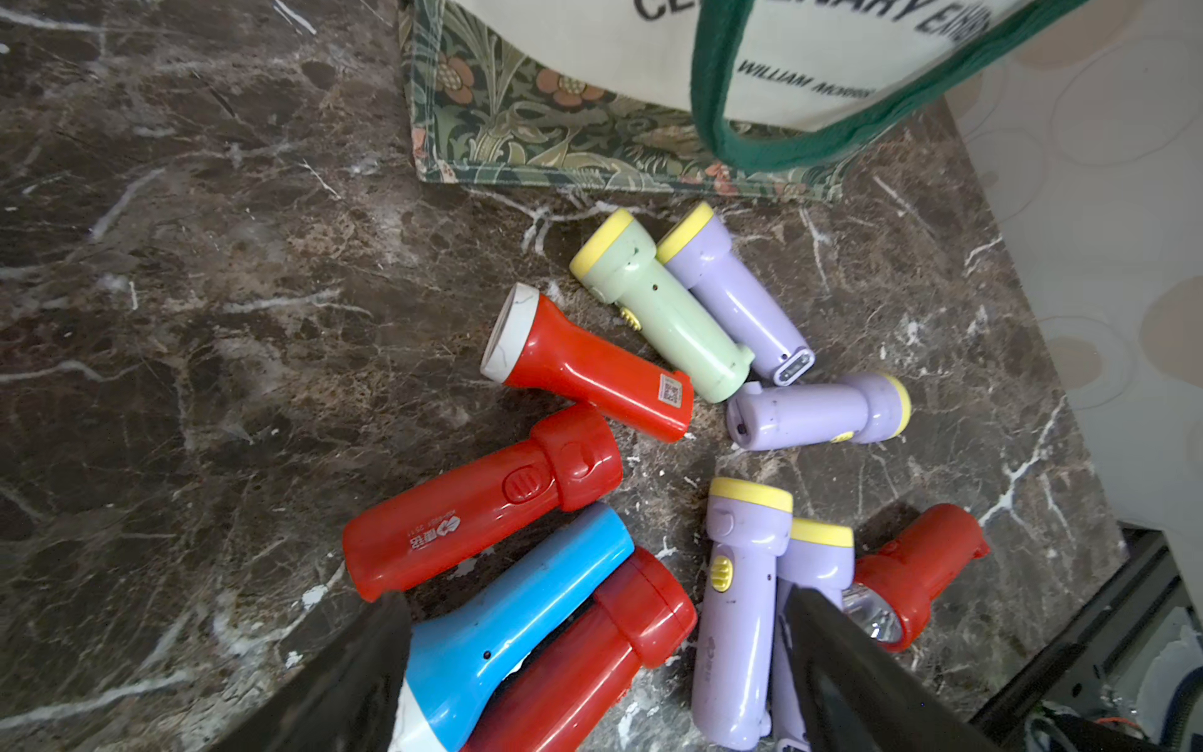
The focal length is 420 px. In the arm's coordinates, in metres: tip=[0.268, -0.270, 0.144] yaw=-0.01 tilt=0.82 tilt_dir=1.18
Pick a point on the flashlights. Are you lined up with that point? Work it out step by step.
Flashlights: at (481, 514)
Where the gripper would land, going straight down: (499, 554)
Gap right in the image ~ -0.015 m
Gap up in the image ~ 0.019 m
Image right, in the arm's axes = (cos(yaw), sin(yaw)) = (cos(-0.01), sin(-0.01)) = (1.000, -0.010)
Image up, in the arm's axes = (-sin(yaw), cos(yaw)) = (0.010, 1.000)
Move = gap right * image right + gap up * image up = -0.015 * (1.000, -0.010) + 0.019 * (0.010, 1.000) = (-0.015, 0.019) m
Goal = tip + move = (0.268, -0.270) + (-0.015, 0.019) = (0.253, -0.251) m
Length of the move = sqrt((-0.015)**2 + 0.019**2) = 0.024 m
Lined up (within 0.02 m)? 0.024 >= 0.02, so no
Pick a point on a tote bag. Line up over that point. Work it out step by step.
Tote bag: at (586, 52)
Where the gripper would land, going straight down: (499, 554)
Gap right in the image ~ 0.006 m
Gap up in the image ~ 0.186 m
Image right, in the arm's axes = (cos(yaw), sin(yaw)) = (cos(-0.01), sin(-0.01)) = (1.000, -0.010)
Image up, in the arm's axes = (-sin(yaw), cos(yaw)) = (0.010, 1.000)
Move = gap right * image right + gap up * image up = 0.006 * (1.000, -0.010) + 0.186 * (0.010, 1.000) = (0.008, 0.186) m
Goal = tip + move = (0.268, -0.270) + (0.008, 0.186) = (0.276, -0.084) m
Length of the move = sqrt(0.008**2 + 0.186**2) = 0.186 m
Already lined up (within 0.02 m)? 0.186 >= 0.02, so no
